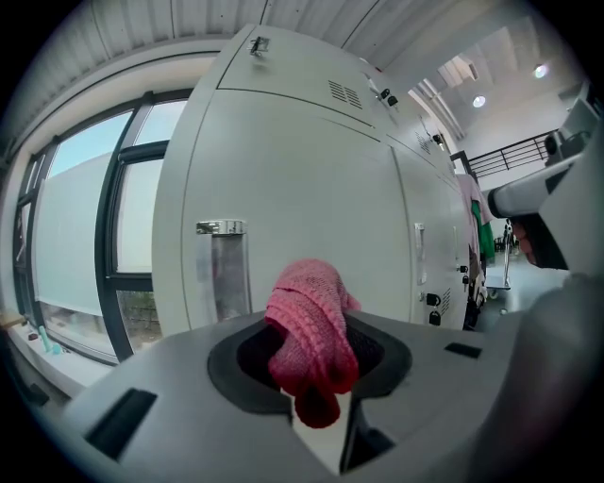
How far does pixel (389, 326) lie from the point of view of this shot? Reply in plain English.
Answer:
From the viewpoint of this photo, pixel (389, 326) is 66 mm away.
Pixel (331, 227) closer than pixel (254, 239)?
Answer:
No
How long would a straight line from pixel (307, 194) to pixel (389, 326) be? Reply in plain English.
Answer:
The Euclidean distance from pixel (307, 194) to pixel (389, 326) measures 130 mm.
How far from the camera would you say pixel (307, 194) is? Reply in plain English.
Answer:
The z-distance from the camera to pixel (307, 194) is 141 mm.
what is distance between pixel (254, 239) and pixel (331, 227)
Reply in plain English.
Answer:
Measured in 3D, the distance from pixel (254, 239) to pixel (331, 227) is 79 mm.
Pixel (253, 111) is less than 80 mm from camera, true?
Answer:
No
Tell me the distance from the camera to pixel (220, 169). Reply in plain English.
Answer:
Seen from the camera, pixel (220, 169) lies at a depth of 112 mm.
Estimate the camera's range to pixel (219, 242). Reply in plain English.
Answer:
Relative to the camera, pixel (219, 242) sits at a depth of 108 mm.
